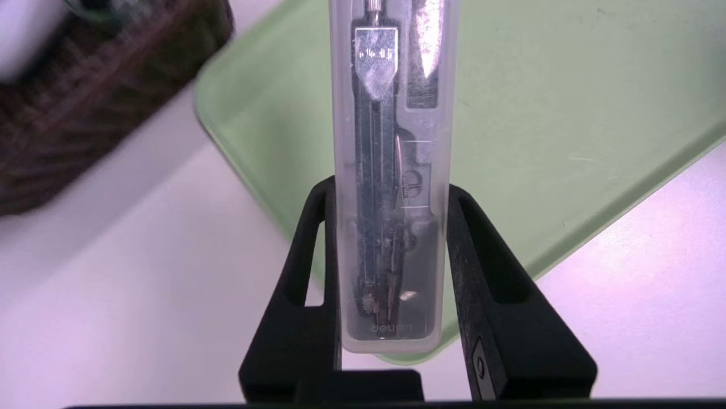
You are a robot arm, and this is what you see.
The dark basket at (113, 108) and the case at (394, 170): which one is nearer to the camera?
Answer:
case
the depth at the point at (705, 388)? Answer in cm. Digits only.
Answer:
22.9
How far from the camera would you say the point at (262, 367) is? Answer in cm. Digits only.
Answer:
8.1
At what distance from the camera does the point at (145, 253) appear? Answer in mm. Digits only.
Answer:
294
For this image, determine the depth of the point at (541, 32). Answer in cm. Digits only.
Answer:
25.6
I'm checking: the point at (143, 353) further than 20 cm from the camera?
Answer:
Yes
